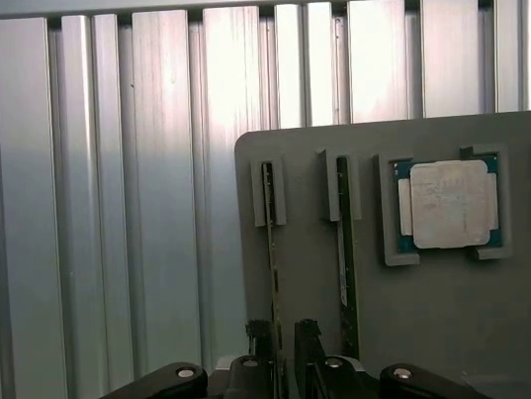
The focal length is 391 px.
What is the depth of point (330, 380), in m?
0.095
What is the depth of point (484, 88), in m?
0.211
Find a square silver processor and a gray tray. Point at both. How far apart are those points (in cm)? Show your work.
Square silver processor: pixel (448, 204), depth: about 19.2 cm
Gray tray: pixel (433, 316), depth: about 20.8 cm
Offset across the image: about 6.0 cm
Depth offset = 20.8 - 19.2 = 1.6 cm
Distance = sqrt(offset across the image^2 + depth offset^2) = sqrt(6.0^2 + 1.6^2) = 6.2 cm
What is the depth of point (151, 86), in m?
0.217
